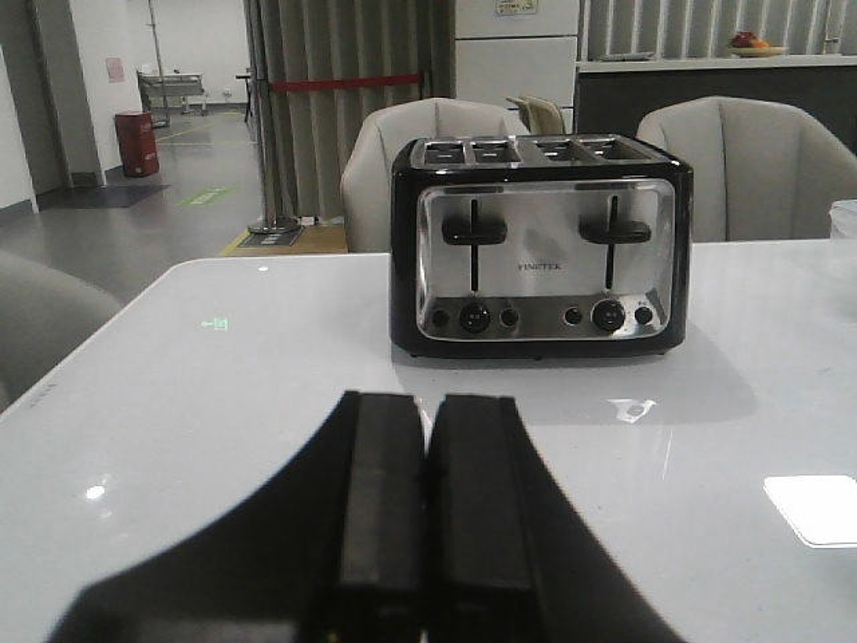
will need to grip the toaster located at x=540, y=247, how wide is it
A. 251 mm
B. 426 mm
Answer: A.
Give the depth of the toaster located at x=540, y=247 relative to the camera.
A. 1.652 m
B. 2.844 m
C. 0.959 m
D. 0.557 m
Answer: D.
